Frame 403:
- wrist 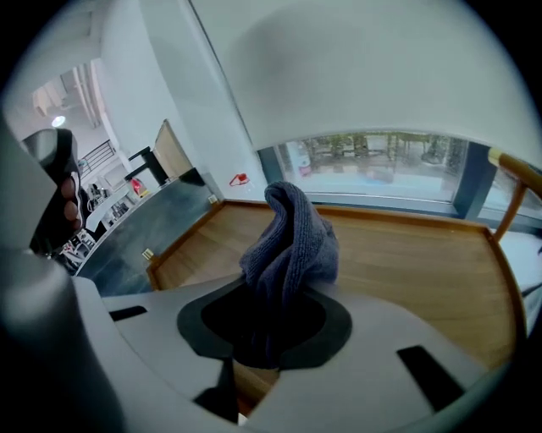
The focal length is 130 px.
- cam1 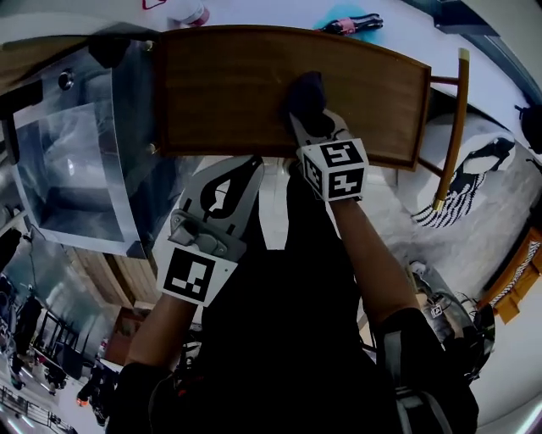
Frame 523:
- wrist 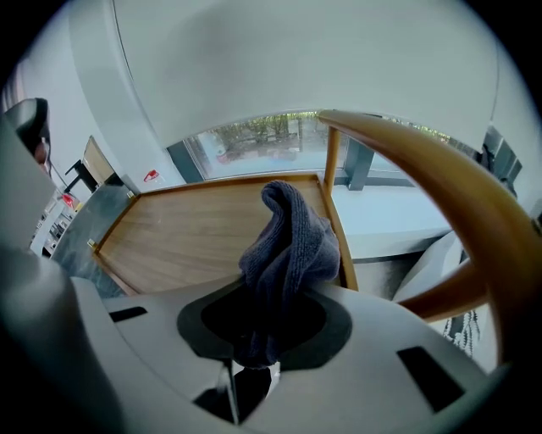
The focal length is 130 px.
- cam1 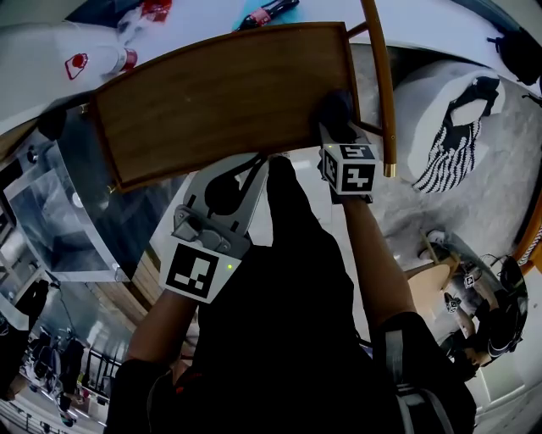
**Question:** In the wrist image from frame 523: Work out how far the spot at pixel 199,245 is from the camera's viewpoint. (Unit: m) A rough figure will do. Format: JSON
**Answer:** {"value_m": 0.19}

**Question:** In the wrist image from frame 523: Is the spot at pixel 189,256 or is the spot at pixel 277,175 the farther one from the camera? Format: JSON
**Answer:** {"value": "spot at pixel 277,175"}

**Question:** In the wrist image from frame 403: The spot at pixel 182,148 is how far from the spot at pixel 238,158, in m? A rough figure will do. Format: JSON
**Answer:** {"value_m": 0.21}

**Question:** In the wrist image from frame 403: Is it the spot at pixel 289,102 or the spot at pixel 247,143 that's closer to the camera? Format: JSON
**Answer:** {"value": "spot at pixel 289,102"}

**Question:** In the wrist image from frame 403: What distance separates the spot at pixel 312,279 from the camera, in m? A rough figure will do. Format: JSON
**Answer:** {"value_m": 0.08}

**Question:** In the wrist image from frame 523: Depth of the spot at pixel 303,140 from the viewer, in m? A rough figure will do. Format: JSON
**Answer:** {"value_m": 0.65}

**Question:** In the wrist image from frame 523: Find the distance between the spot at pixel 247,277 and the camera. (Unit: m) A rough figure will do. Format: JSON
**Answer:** {"value_m": 0.09}

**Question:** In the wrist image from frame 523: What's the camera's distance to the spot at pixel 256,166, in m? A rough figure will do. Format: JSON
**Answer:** {"value_m": 0.80}

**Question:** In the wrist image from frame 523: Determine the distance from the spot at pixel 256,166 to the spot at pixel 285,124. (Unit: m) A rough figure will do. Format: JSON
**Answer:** {"value_m": 0.32}

